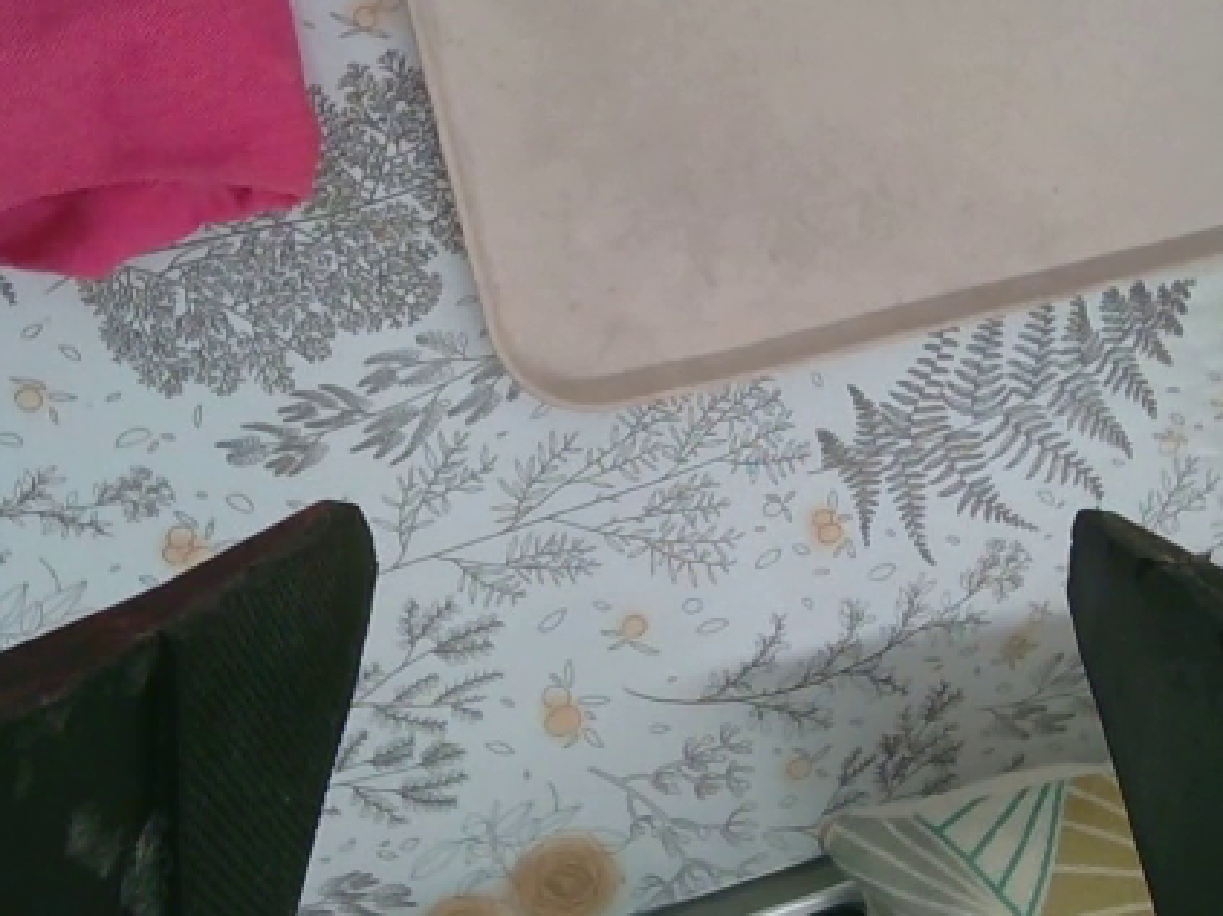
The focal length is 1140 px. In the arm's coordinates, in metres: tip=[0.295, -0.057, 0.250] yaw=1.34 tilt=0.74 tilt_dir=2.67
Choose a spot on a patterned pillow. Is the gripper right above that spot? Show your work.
Patterned pillow: at (1001, 882)
Spot straight below the gripper: (571, 338)
Offset right in the picture ≈ 0.124 m
Offset up in the picture ≈ -0.166 m
Picture right, in the arm's axes = (cos(yaw), sin(yaw)) = (cos(1.34), sin(1.34)) = (0.229, 0.973)
Picture up, in the arm's axes = (-sin(yaw), cos(yaw)) = (-0.973, 0.229)
Move = offset right × picture right + offset up × picture up = 0.124 × (0.229, 0.973) + (-0.166) × (-0.973, 0.229) = (0.190, 0.083) m
New position = tip + move = (0.295, -0.057) + (0.190, 0.083) = (0.485, 0.026) m
Distance to move = √(0.190² + 0.083²) = 0.207 m
Lined up (within 0.02 m)? 0.207 ≥ 0.02, so no
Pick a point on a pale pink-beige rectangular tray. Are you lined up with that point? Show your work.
Pale pink-beige rectangular tray: at (854, 15)
Spot straight below the gripper: (571, 338)
Offset right in the picture ≈ 0.097 m
Offset up in the picture ≈ 0.107 m
Picture right, in the arm's axes = (cos(yaw), sin(yaw)) = (cos(1.34), sin(1.34)) = (0.229, 0.973)
Picture up, in the arm's axes = (-sin(yaw), cos(yaw)) = (-0.973, 0.229)
Move = offset right × picture right + offset up × picture up = 0.097 × (0.229, 0.973) + 0.107 × (-0.973, 0.229) = (-0.082, 0.119) m
New position = tip + move = (0.295, -0.057) + (-0.082, 0.119) = (0.213, 0.062) m
Distance to move = √((-0.082)² + 0.119²) = 0.145 m
Lined up (within 0.02 m)? 0.145 ≥ 0.02, so no
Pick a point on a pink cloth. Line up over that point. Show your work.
Pink cloth: at (44, 53)
Spot straight below the gripper: (571, 338)
Offset right in the picture ≈ -0.139 m
Offset up in the picture ≈ 0.084 m
Picture right, in the arm's axes = (cos(yaw), sin(yaw)) = (cos(1.34), sin(1.34)) = (0.229, 0.973)
Picture up, in the arm's axes = (-sin(yaw), cos(yaw)) = (-0.973, 0.229)
Move = offset right × picture right + offset up × picture up = -0.139 × (0.229, 0.973) + 0.084 × (-0.973, 0.229) = (-0.114, -0.116) m
New position = tip + move = (0.295, -0.057) + (-0.114, -0.116) = (0.181, -0.173) m
Distance to move = √((-0.114)² + (-0.116)²) = 0.163 m
Lined up to begin with (within 0.02 m)? 0.163 ≥ 0.02, so no
